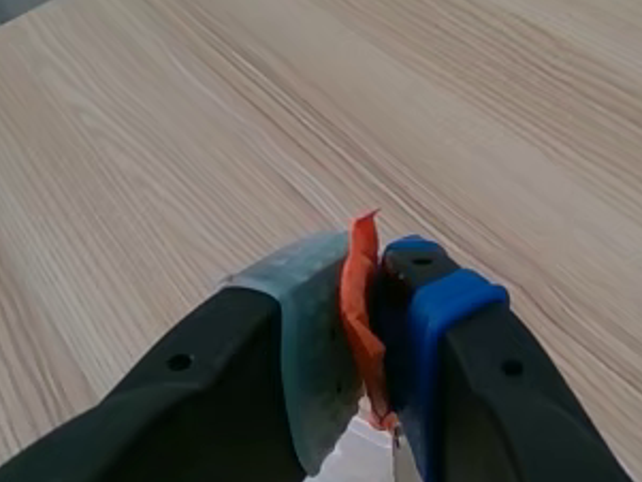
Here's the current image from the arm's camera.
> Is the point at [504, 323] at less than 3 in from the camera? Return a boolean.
false
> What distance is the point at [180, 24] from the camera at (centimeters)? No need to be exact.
62 cm.
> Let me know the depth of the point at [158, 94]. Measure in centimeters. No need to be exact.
Approximately 57 cm.
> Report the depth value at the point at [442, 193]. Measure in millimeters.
444 mm or so.
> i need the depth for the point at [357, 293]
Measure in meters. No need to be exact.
I'd say 0.11 m.
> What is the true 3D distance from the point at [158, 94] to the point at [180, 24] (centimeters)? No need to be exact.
That's roughly 8 cm.
